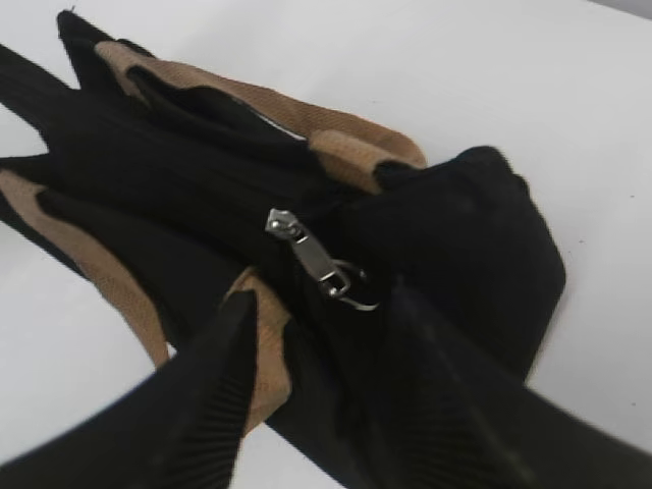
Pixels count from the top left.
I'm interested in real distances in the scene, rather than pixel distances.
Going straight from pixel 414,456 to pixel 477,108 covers 27.4 centimeters.
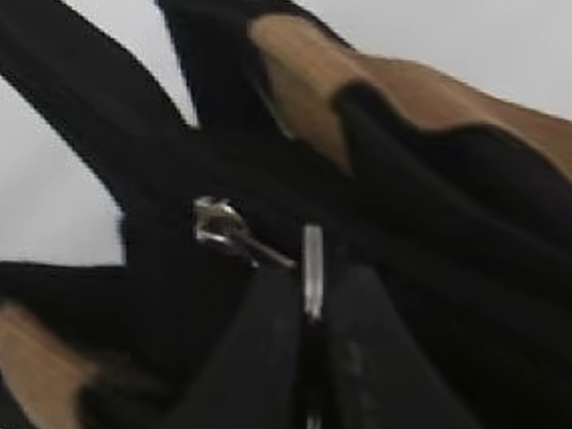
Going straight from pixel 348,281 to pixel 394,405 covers 2.8 centimeters.
